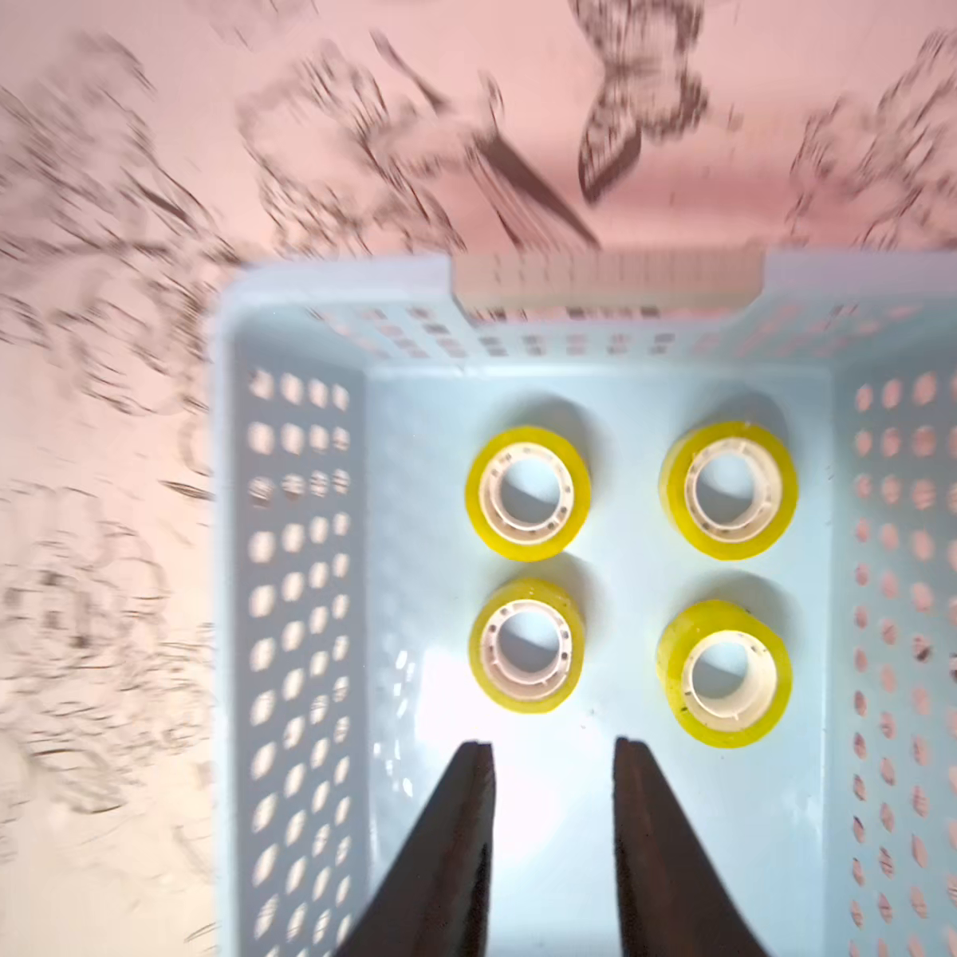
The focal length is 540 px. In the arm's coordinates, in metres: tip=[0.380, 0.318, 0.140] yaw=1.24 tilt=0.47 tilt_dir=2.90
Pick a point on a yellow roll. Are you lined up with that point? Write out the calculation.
Yellow roll: at (728, 722)
Where the gripper would land: (569, 612)
Error right in the image ≈ 0.061 m
Error up in the image ≈ -0.038 m
Image right, in the arm's axes = (cos(yaw), sin(yaw)) = (cos(1.24), sin(1.24)) = (0.325, 0.946)
Image up, in the arm's axes = (-sin(yaw), cos(yaw)) = (-0.946, 0.325)
Move = error right × image right + error up × image up = 0.061 × (0.325, 0.946) + (-0.038) × (-0.946, 0.325) = (0.056, 0.045) m
New position = tip + move = (0.380, 0.318) + (0.056, 0.045) = (0.436, 0.363) m
Distance to move = √(0.056² + 0.045²) = 0.072 m
Lined up (within 0.02 m)? 0.072 ≥ 0.02, so no
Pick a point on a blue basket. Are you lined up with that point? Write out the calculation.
Blue basket: at (856, 822)
Where the gripper would land: (569, 612)
Error right in the image ≈ 0.107 m
Error up in the image ≈ -0.070 m
Image right, in the arm's axes = (cos(yaw), sin(yaw)) = (cos(1.24), sin(1.24)) = (0.325, 0.946)
Image up, in the arm's axes = (-sin(yaw), cos(yaw)) = (-0.946, 0.325)
Move = error right × image right + error up × image up = 0.107 × (0.325, 0.946) + (-0.070) × (-0.946, 0.325) = (0.101, 0.078) m
New position = tip + move = (0.380, 0.318) + (0.101, 0.078) = (0.481, 0.396) m
Distance to move = √(0.101² + 0.078²) = 0.128 m
Lined up (within 0.02 m)? 0.128 ≥ 0.02, so no
